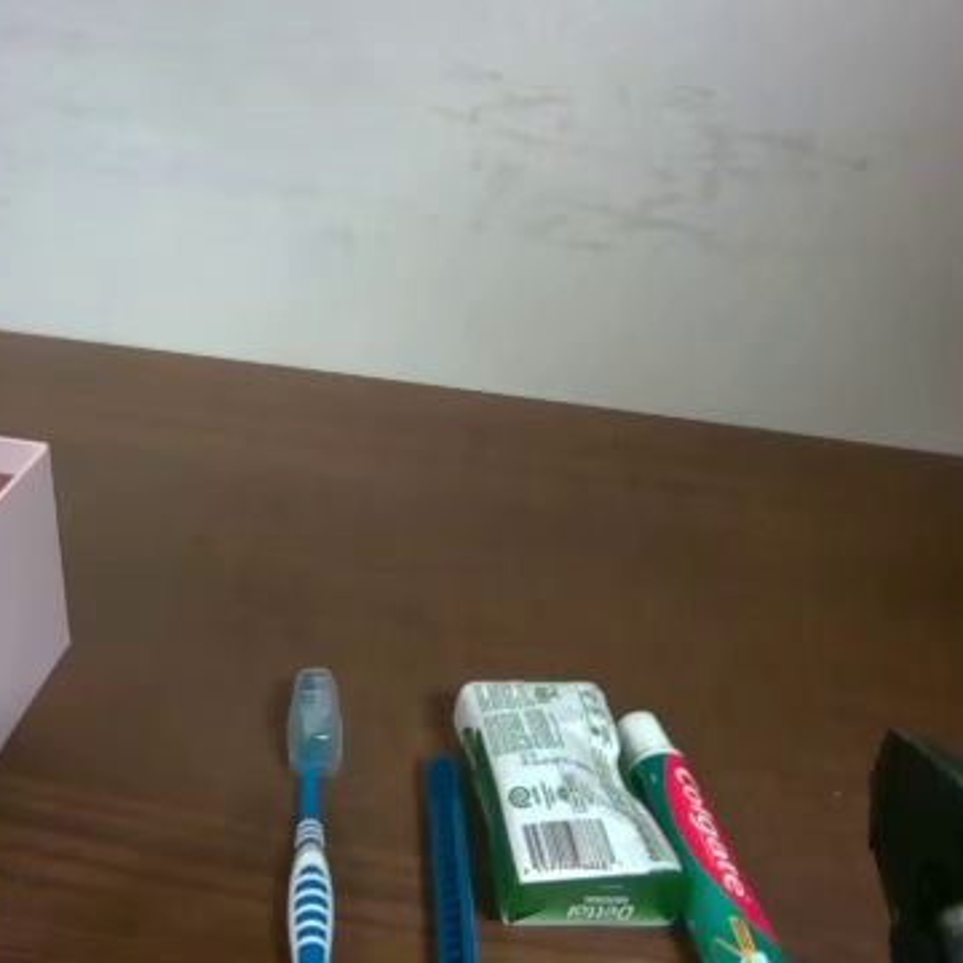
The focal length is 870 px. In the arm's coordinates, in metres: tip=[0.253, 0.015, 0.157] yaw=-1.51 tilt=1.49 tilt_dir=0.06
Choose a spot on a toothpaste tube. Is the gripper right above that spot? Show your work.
Toothpaste tube: pixel (726, 918)
Spot straight below the gripper: below the picture
Error right in the picture ≈ 0.115 m
Error up in the picture ≈ 0.093 m
Picture right, in the arm's axes = (cos(yaw), sin(yaw)) = (cos(-1.51), sin(-1.51)) = (0.061, -0.998)
Picture up, in the arm's axes = (-sin(yaw), cos(yaw)) = (0.998, 0.061)
Move = error right * picture right + error up * picture up = 0.115 * (0.061, -0.998) + 0.093 * (0.998, 0.061) = (0.100, -0.109) m
Goal = tip + move = (0.253, 0.015) + (0.100, -0.109) = (0.353, -0.094) m
Length of the move = sqrt(0.100^2 + (-0.109)^2) = 0.148 m
Lined up (within 0.02 m)? 0.148 >= 0.02, so no
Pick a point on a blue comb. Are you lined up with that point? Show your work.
Blue comb: pixel (445, 814)
Spot straight below the gripper: below the picture
Error right in the picture ≈ 0.034 m
Error up in the picture ≈ 0.132 m
Picture right, in the arm's axes = (cos(yaw), sin(yaw)) = (cos(-1.51), sin(-1.51)) = (0.061, -0.998)
Picture up, in the arm's axes = (-sin(yaw), cos(yaw)) = (0.998, 0.061)
Move = error right * picture right + error up * picture up = 0.034 * (0.061, -0.998) + 0.132 * (0.998, 0.061) = (0.134, -0.026) m
Goal = tip + move = (0.253, 0.015) + (0.134, -0.026) = (0.387, -0.011) m
Length of the move = sqrt(0.134^2 + (-0.026)^2) = 0.136 m
Lined up (within 0.02 m)? 0.136 >= 0.02, so no
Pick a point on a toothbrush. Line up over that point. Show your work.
Toothbrush: pixel (316, 723)
Spot straight below the gripper: below the picture
Error right in the picture ≈ -0.011 m
Error up in the picture ≈ 0.157 m
Picture right, in the arm's axes = (cos(yaw), sin(yaw)) = (cos(-1.51), sin(-1.51)) = (0.061, -0.998)
Picture up, in the arm's axes = (-sin(yaw), cos(yaw)) = (0.998, 0.061)
Move = error right * picture right + error up * picture up = -0.011 * (0.061, -0.998) + 0.157 * (0.998, 0.061) = (0.156, 0.021) m
Goal = tip + move = (0.253, 0.015) + (0.156, 0.021) = (0.409, 0.036) m
Length of the move = sqrt(0.156^2 + 0.021^2) = 0.157 m
Lined up already (within 0.02 m)? 0.157 >= 0.02, so no
